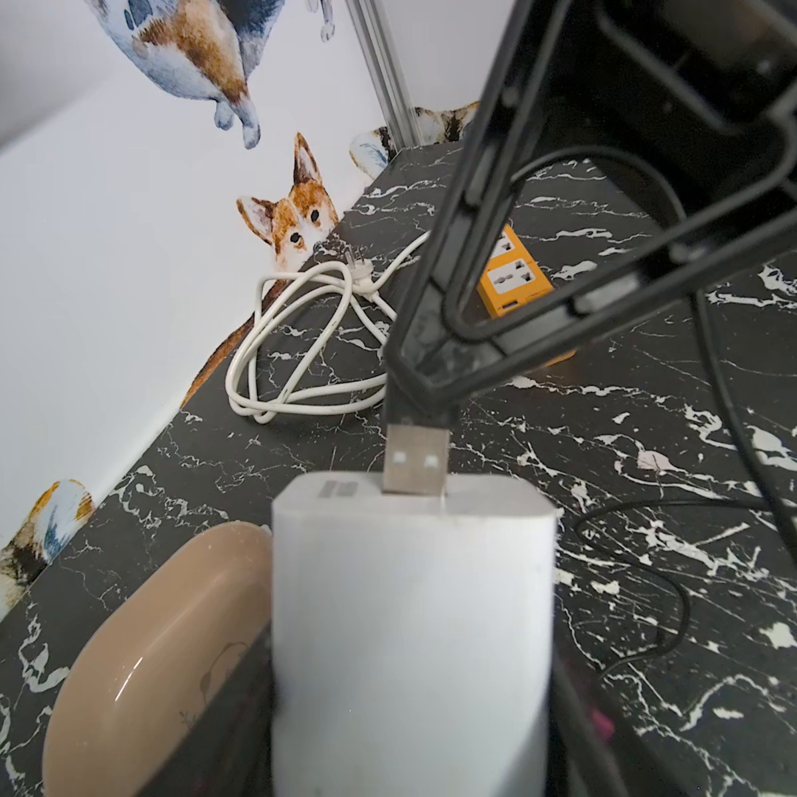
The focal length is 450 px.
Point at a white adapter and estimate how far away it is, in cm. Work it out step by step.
Location: (414, 582)
Edges: (271, 634), (551, 634)
Size in the image = 551 − 271 = 280 px
Physical size ≈ 4.7 cm
Distance from the camera = focal length × physical size / size in the image = 450 × 4.7 / 280 = 7.6 cm
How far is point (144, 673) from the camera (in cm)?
25.8
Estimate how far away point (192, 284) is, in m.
0.52
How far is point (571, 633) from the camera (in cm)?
24.1
